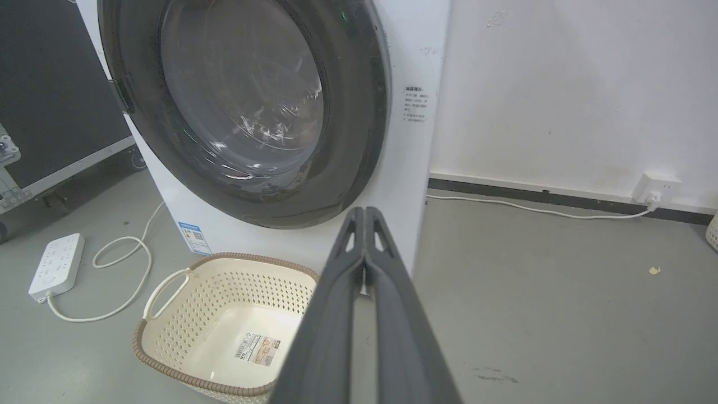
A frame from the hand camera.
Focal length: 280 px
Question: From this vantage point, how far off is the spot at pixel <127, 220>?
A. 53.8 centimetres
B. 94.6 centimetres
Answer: B.

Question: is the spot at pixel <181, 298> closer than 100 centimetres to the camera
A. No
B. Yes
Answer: B.

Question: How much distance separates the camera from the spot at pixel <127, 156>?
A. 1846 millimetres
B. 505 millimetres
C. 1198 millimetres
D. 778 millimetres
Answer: C.

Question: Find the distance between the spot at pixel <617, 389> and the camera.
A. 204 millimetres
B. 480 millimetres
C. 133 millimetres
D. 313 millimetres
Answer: B.

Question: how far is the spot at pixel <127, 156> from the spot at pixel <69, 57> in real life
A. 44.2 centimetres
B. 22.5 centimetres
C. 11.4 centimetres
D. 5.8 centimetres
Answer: A.

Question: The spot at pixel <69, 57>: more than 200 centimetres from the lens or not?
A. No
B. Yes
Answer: A.

